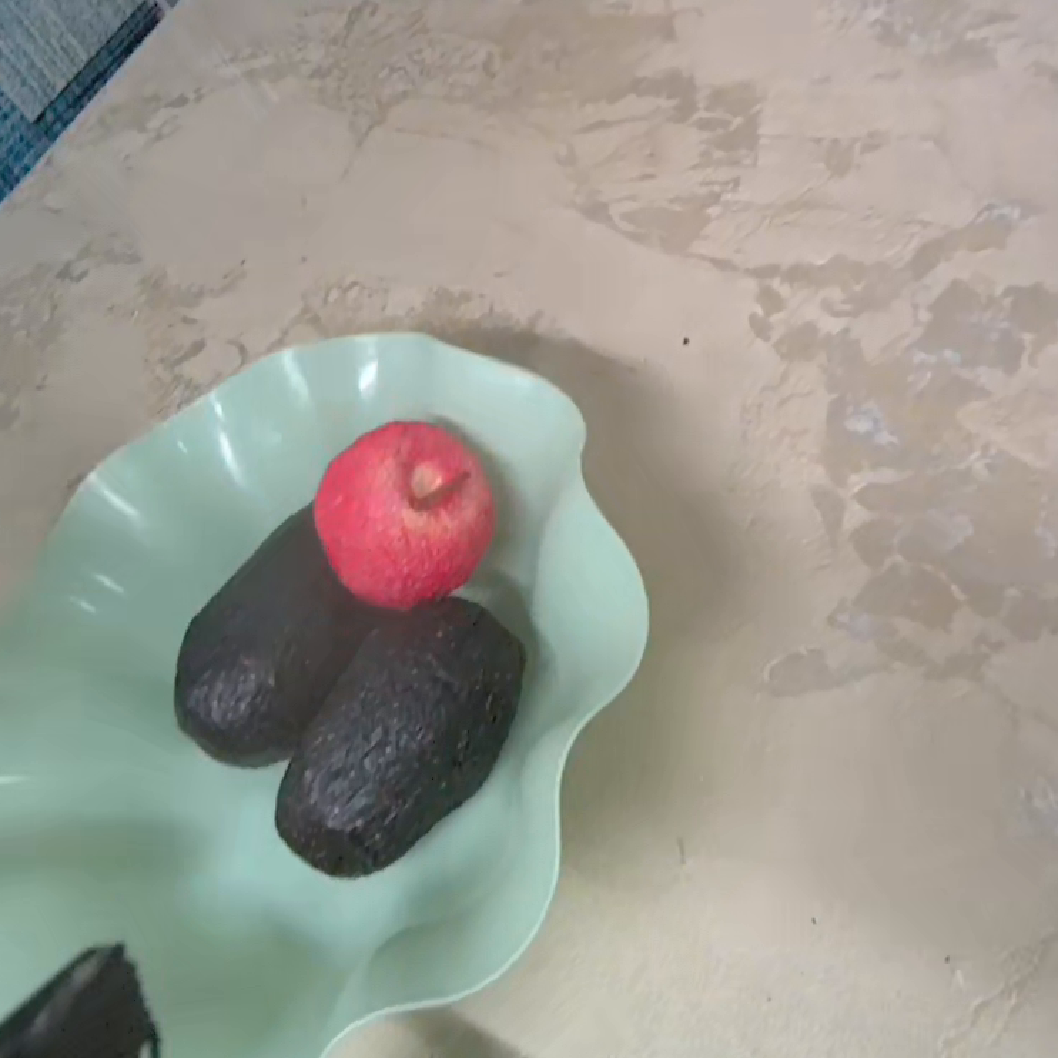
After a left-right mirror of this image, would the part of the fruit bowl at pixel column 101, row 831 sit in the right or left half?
Right.
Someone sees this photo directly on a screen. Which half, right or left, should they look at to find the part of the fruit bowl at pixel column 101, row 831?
Left.
